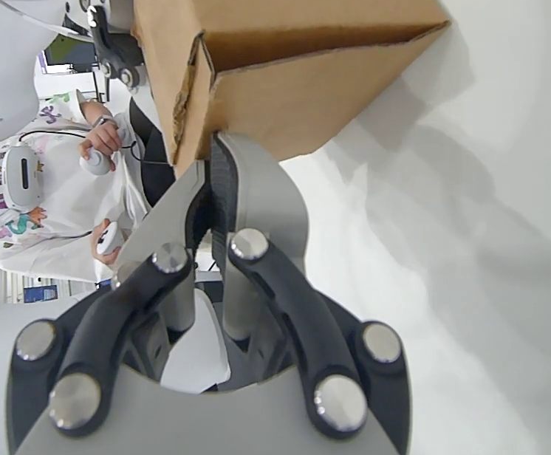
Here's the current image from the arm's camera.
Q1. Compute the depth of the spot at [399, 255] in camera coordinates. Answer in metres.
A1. That's 0.160 metres.

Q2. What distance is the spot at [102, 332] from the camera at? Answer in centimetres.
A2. It's about 7.0 centimetres away.

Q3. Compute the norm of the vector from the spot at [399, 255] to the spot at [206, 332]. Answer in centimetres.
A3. Roughly 44.8 centimetres in a straight line.

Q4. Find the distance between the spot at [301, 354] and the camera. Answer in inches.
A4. Looks like 2.9 inches.

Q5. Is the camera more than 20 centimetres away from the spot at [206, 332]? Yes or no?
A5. yes

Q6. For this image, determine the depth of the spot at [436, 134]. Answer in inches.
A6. Close to 4.8 inches.

